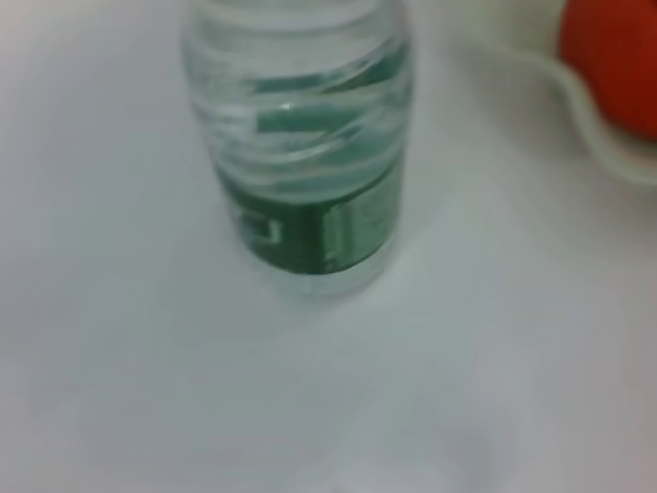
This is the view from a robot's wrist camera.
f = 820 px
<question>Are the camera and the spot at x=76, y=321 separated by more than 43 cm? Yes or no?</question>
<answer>no</answer>
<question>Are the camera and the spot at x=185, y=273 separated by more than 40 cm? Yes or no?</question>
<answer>no</answer>
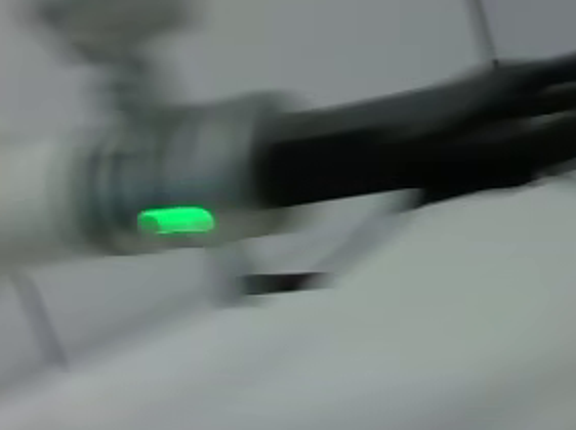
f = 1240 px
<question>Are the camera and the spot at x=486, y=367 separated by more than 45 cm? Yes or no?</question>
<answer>yes</answer>
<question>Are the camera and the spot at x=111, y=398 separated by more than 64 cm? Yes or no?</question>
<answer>yes</answer>
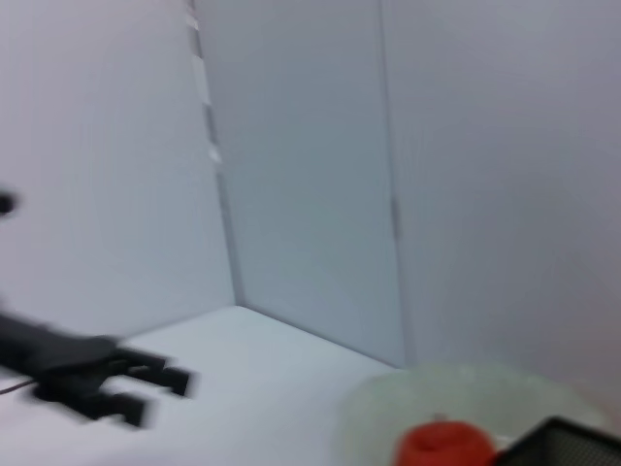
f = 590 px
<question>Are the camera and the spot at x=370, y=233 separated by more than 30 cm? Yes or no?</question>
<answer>yes</answer>
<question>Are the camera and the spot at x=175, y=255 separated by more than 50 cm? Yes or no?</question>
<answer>yes</answer>
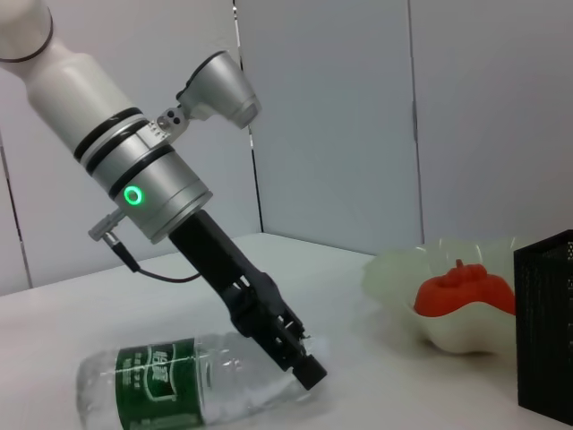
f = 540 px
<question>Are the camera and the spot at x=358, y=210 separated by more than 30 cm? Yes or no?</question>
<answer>yes</answer>
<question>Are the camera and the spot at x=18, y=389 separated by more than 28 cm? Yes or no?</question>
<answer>yes</answer>
